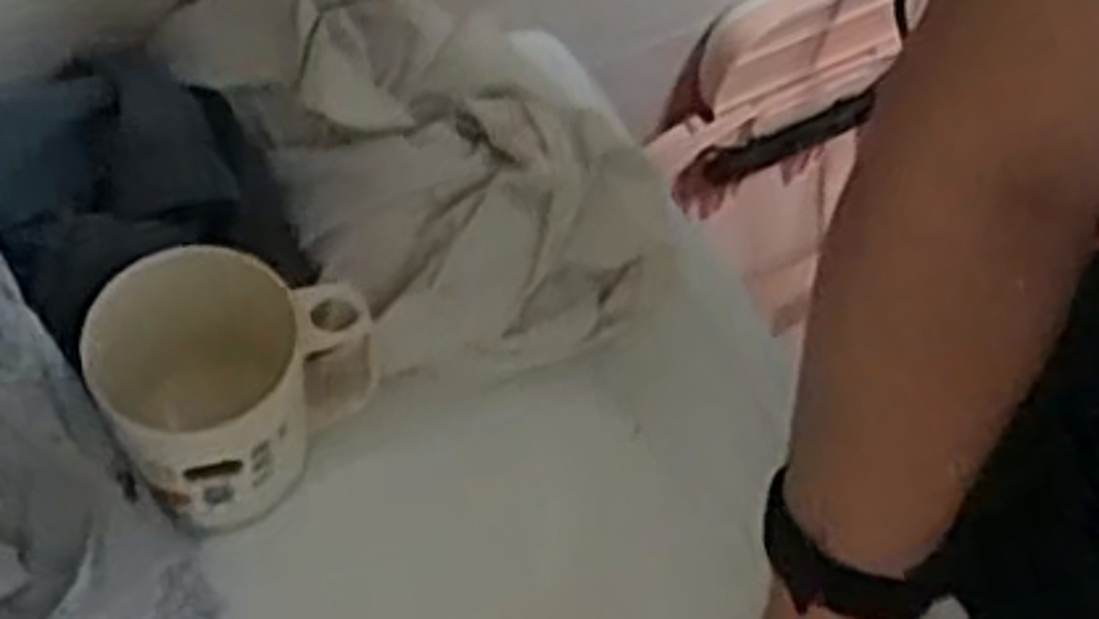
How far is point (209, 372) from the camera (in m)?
0.554
